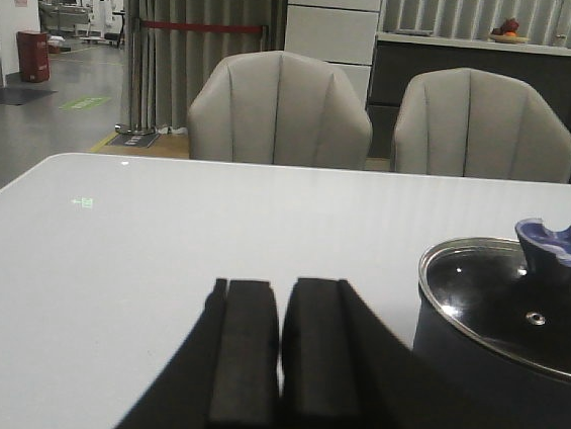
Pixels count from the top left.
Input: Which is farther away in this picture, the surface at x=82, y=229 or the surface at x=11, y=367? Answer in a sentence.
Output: The surface at x=82, y=229 is further.
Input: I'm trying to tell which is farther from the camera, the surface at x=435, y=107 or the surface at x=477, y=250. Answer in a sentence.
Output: The surface at x=435, y=107 is further.
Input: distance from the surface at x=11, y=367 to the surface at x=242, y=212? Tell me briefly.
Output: Close to 366mm.
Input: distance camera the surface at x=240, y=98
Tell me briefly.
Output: Depth: 1345mm.
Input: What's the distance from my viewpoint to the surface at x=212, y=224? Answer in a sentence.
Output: I'd say 647mm.
